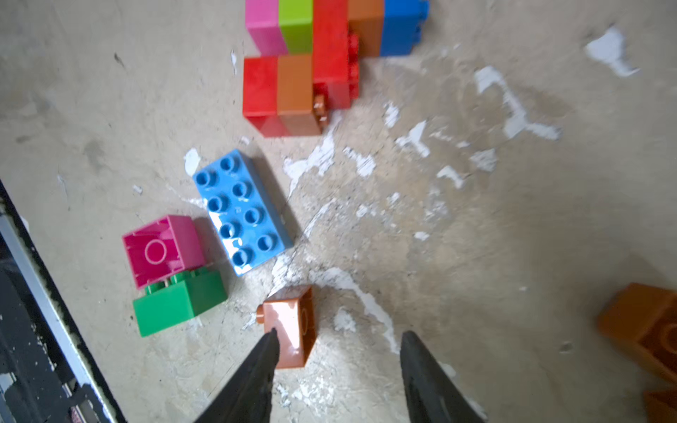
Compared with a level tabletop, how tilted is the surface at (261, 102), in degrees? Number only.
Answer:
0
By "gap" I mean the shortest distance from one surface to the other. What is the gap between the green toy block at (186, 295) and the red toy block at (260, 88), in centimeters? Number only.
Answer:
8.5
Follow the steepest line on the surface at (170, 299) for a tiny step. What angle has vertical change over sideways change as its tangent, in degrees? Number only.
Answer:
1
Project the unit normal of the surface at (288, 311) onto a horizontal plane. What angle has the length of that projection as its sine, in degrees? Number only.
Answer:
0
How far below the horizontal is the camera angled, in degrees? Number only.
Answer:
84
